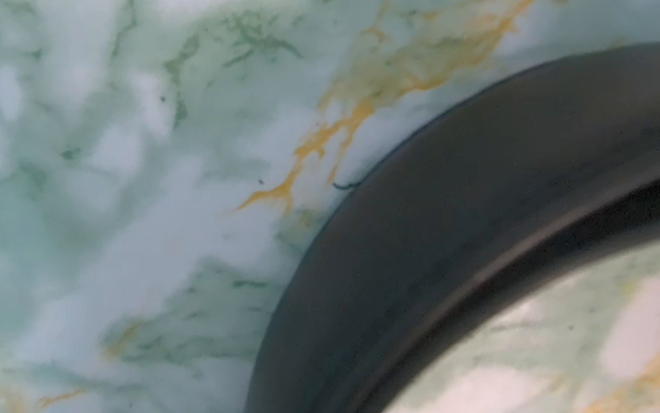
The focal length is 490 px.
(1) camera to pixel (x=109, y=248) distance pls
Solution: ~3.3 in
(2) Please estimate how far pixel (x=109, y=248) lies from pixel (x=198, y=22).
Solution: ~1.6 in
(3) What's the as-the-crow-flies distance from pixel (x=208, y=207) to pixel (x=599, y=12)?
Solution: ~2.8 in
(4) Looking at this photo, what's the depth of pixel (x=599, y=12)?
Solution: ~3.4 in
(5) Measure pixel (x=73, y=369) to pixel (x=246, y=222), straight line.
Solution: ~1.7 in
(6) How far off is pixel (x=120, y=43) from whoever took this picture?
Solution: ~2.9 in
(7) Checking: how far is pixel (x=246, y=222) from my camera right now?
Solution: ~3.4 in
